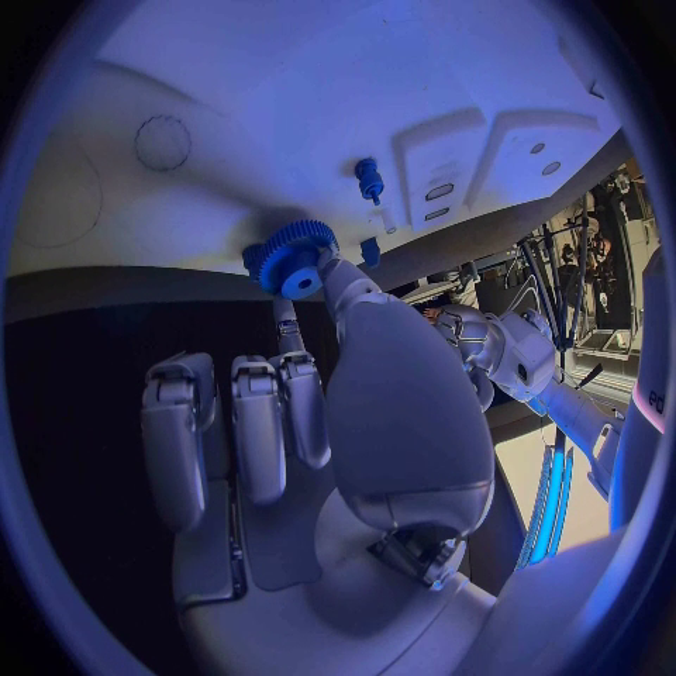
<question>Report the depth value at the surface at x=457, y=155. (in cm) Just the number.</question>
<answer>8.0</answer>
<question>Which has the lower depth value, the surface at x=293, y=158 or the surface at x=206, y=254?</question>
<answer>surface at x=293, y=158</answer>
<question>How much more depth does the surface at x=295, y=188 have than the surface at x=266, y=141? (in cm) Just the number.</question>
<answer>3.4</answer>
